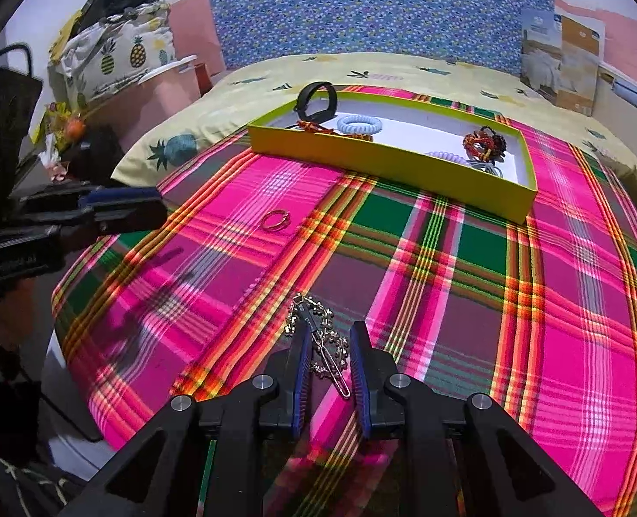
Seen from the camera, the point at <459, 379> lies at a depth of 4.3 inches.
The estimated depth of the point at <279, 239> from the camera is 7.2 inches.
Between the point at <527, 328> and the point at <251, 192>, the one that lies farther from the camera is the point at <251, 192>.
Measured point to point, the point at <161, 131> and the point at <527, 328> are 34.1 inches apart.
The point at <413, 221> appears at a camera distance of 7.1 inches.
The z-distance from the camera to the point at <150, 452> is 1.8 inches.
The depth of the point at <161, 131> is 24.3 inches.
